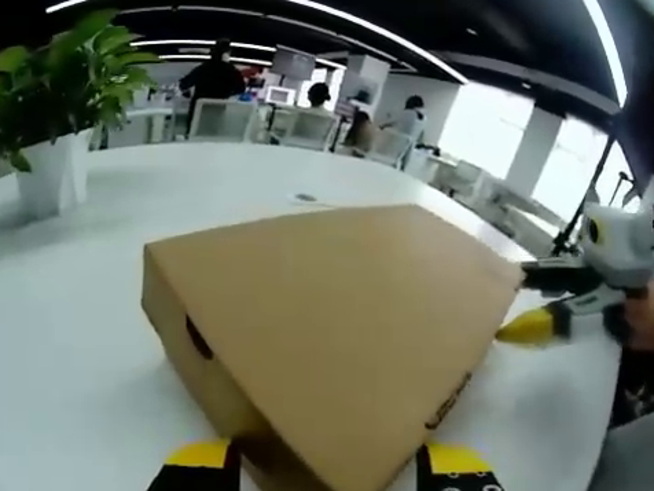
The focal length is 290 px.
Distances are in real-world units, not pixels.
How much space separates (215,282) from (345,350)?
0.200 ft

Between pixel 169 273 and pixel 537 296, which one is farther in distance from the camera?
pixel 537 296

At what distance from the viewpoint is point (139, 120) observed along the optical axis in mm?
2260

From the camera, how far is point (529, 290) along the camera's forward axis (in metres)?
0.47

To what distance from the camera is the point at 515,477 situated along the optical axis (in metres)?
0.14

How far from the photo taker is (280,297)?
11.7cm

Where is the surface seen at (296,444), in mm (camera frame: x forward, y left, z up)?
(71, 10, -59)

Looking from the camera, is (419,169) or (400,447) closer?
(400,447)

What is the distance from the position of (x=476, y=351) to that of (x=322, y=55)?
7.11m

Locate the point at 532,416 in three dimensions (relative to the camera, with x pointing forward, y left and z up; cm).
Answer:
(19.7, -20.9, -15.7)

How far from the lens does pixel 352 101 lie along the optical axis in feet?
11.43

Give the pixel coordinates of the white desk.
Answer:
(41, 334)

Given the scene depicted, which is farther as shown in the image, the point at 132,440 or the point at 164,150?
the point at 164,150

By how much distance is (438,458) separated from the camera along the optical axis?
75 mm

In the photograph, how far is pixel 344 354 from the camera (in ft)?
0.33

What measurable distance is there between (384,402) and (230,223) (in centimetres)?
34.7

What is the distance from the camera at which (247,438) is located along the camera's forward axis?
8.6 centimetres

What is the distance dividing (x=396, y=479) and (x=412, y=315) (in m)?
0.11
